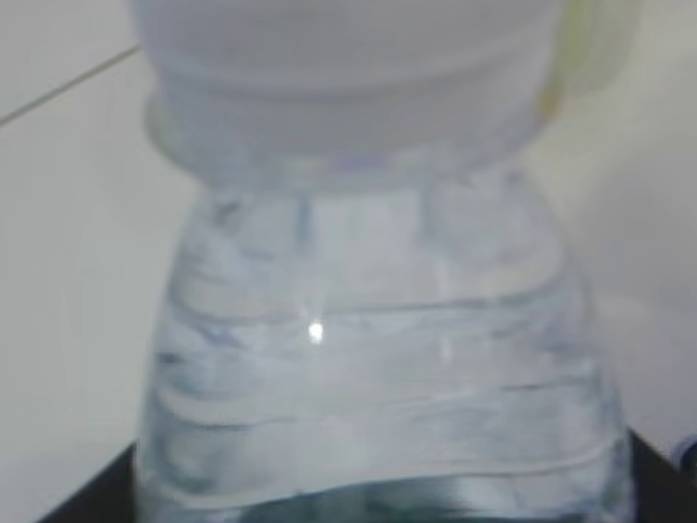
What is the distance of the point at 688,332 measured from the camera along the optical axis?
0.26 m

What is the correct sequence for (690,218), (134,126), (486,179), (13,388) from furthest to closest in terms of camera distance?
(134,126) → (13,388) → (486,179) → (690,218)

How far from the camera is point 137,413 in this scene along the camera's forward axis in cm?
32.4

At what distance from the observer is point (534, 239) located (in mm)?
298

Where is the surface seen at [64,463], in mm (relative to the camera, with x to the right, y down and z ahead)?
(-117, 83, 325)

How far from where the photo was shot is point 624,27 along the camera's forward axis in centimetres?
32.9

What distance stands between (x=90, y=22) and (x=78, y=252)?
16.5 centimetres

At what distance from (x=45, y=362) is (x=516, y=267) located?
0.21 metres

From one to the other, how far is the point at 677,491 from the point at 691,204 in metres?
0.22

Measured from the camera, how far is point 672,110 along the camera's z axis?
303 millimetres

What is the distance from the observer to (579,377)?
0.855ft

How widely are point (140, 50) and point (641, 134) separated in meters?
0.28

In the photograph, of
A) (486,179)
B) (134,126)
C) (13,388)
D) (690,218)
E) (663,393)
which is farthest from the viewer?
(134,126)

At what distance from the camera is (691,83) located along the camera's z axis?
1.003ft

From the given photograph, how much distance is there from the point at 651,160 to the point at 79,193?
27.6 centimetres

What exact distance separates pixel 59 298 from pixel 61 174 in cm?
7.7

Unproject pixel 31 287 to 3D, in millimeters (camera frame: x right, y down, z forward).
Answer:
(-153, 13, 378)

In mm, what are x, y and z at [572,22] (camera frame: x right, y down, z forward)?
(101, -108, 340)

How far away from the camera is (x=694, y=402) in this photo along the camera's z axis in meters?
0.25

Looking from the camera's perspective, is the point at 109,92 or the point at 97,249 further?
the point at 109,92

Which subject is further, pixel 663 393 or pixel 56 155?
pixel 56 155

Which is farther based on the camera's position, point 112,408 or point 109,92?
point 109,92

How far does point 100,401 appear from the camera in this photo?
1.094 ft
